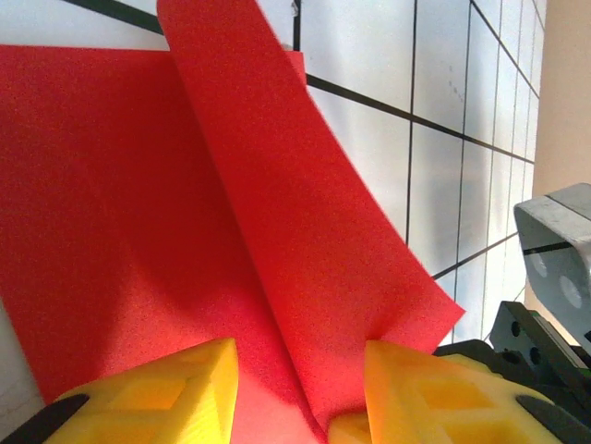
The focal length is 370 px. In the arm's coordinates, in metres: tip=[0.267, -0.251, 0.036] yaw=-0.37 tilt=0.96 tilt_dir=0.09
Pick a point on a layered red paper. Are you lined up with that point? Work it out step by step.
Layered red paper: at (186, 205)
Spot straight below the gripper: (229, 333)
Error right in the picture ≈ -0.014 m
Error up in the picture ≈ 0.040 m
Picture right, in the arm's axes = (cos(yaw), sin(yaw)) = (cos(-0.37), sin(-0.37)) = (0.932, -0.362)
Picture up, in the arm's axes = (-sin(yaw), cos(yaw)) = (0.362, 0.932)
Move = error right · picture right + error up · picture up = -0.014 · (0.932, -0.362) + 0.040 · (0.362, 0.932) = (0.001, 0.042) m
New position = tip + move = (0.267, -0.251) + (0.001, 0.042) = (0.268, -0.209) m
Distance to move = √(0.001² + 0.042²) = 0.042 m
Lined up (within 0.02 m)? 0.042 ≥ 0.02, so no
